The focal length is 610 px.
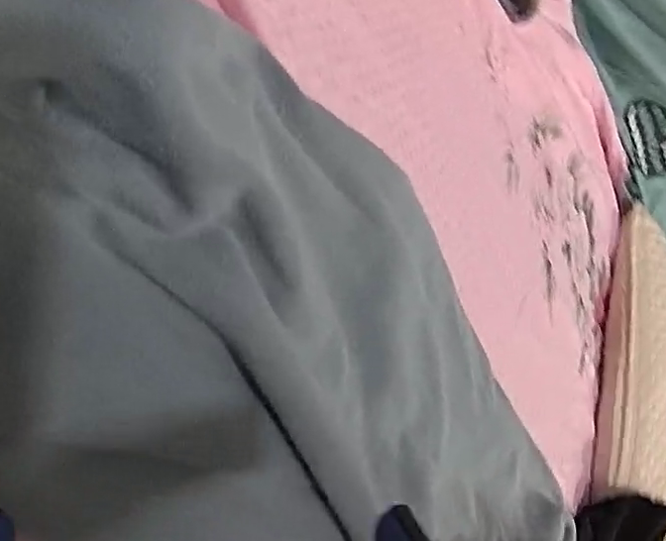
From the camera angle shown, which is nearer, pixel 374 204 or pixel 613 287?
pixel 374 204

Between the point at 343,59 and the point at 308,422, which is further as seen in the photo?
the point at 343,59

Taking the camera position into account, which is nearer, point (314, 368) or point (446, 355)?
point (314, 368)

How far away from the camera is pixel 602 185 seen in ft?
2.312

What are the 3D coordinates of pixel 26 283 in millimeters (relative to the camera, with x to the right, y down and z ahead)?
(-61, 2, 113)

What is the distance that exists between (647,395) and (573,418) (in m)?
0.243

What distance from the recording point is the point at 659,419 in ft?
2.340

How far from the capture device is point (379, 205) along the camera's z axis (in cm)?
21.8

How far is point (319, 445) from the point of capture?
18.7 cm

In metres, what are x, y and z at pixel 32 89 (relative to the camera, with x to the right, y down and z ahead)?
(-0.061, -0.040, 0.114)

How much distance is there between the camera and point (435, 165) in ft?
1.066

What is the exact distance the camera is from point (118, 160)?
131 mm

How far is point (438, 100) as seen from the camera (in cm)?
34.1

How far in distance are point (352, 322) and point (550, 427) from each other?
13.23 inches

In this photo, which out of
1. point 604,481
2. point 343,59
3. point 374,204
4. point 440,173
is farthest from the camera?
point 604,481

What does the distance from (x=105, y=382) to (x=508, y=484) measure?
278mm

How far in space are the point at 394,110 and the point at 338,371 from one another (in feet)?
0.489

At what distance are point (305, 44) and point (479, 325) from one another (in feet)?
0.628

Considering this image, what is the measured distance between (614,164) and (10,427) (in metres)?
0.824

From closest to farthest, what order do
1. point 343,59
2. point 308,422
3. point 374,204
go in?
1. point 308,422
2. point 374,204
3. point 343,59

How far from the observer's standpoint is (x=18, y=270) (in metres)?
0.111

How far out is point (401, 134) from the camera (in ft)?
0.977

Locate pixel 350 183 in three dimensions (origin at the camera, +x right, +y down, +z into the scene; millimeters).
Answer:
(6, -29, 207)
